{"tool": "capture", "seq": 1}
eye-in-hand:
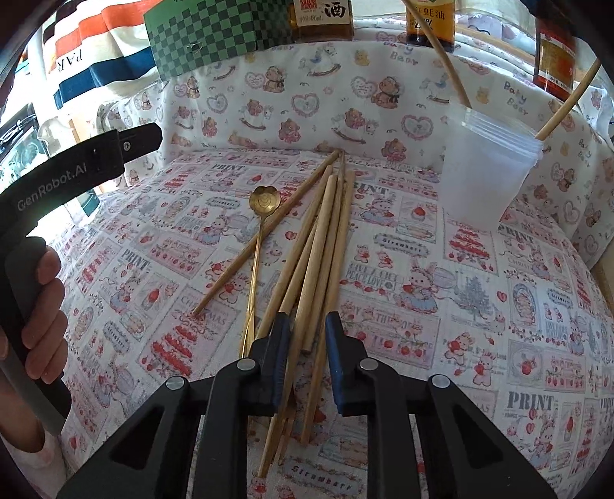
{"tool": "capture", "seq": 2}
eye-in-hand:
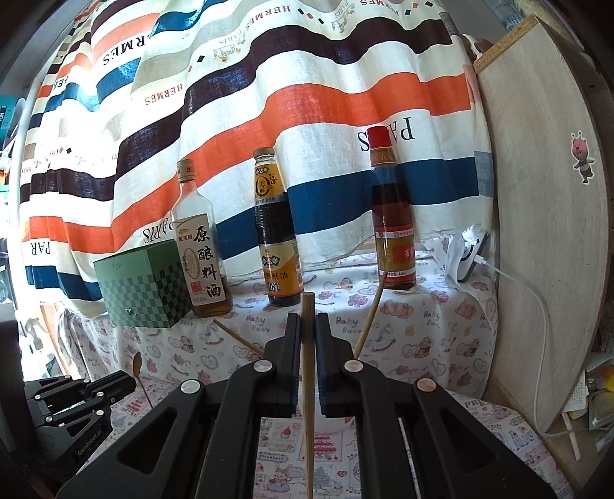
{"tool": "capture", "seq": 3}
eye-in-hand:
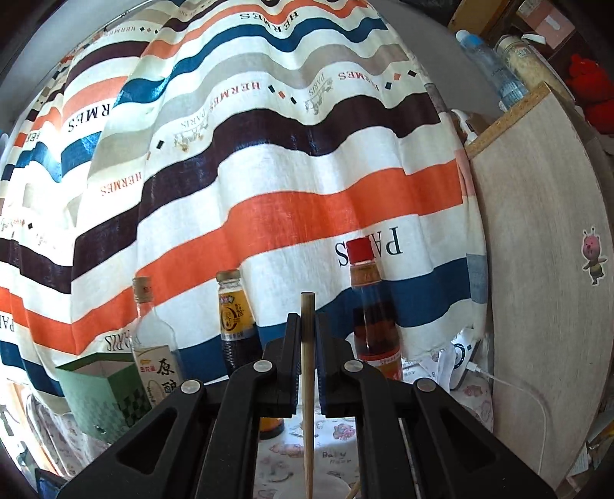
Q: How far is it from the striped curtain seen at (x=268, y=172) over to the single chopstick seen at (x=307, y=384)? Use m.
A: 0.226 m
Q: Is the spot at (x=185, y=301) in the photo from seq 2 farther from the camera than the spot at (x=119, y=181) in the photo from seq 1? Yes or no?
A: no
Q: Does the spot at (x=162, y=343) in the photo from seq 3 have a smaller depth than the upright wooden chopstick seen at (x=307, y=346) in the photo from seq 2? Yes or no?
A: no
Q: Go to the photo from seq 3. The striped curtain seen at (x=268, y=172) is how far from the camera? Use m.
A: 0.260 m
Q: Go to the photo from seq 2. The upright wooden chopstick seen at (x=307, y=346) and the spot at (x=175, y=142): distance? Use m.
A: 0.460 m
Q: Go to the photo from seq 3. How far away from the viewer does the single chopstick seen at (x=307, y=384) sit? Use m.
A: 0.119 m
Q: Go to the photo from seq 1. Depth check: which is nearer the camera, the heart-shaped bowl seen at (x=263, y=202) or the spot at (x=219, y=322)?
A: the spot at (x=219, y=322)
